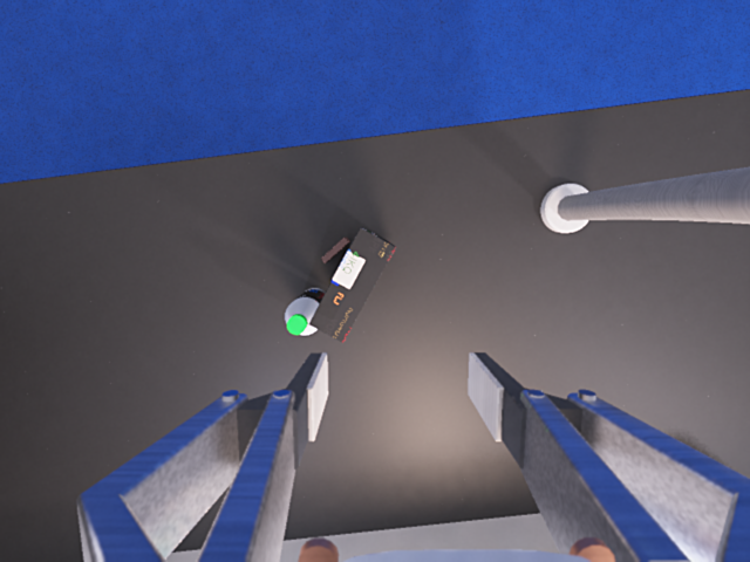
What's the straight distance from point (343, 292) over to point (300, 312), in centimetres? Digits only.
15
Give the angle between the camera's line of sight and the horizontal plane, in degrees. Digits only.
82
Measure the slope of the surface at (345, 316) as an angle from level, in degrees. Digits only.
0
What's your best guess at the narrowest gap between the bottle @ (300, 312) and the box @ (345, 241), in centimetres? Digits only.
6
